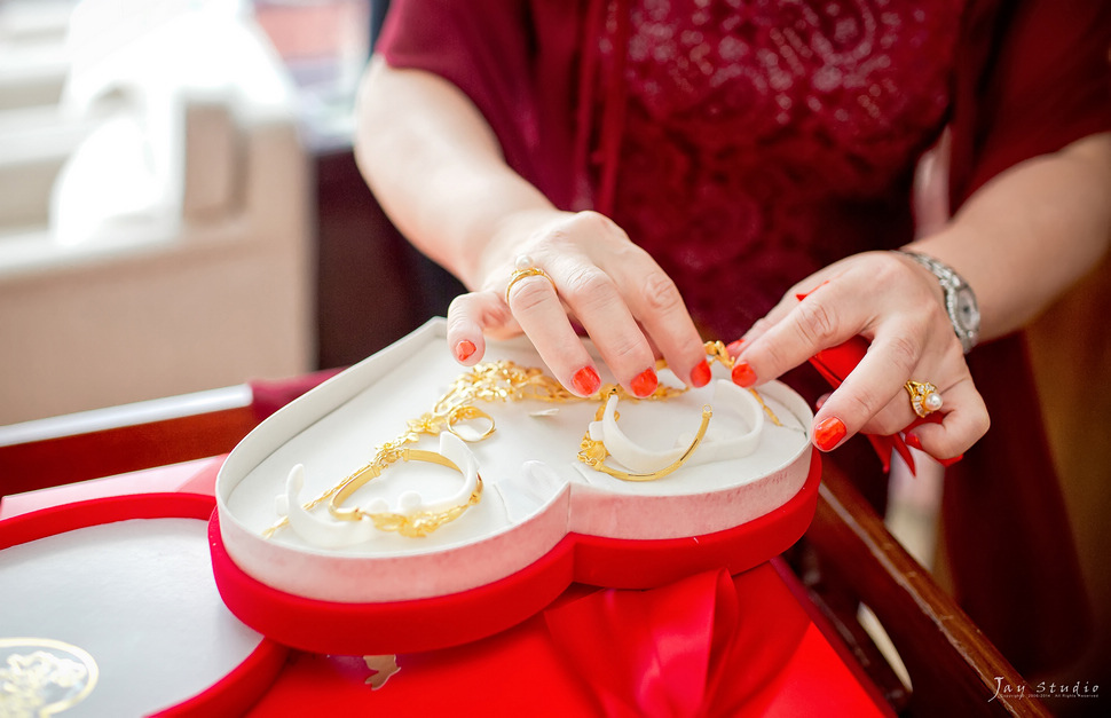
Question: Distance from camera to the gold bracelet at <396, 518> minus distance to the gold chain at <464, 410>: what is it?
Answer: approximately -2.8 inches

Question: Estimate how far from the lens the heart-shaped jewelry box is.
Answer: approximately 16.6 inches

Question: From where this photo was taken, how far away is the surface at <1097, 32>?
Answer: approximately 23.7 inches

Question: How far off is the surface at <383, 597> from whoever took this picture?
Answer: approximately 15.0 inches

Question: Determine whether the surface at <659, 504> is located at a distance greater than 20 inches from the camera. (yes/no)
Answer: no

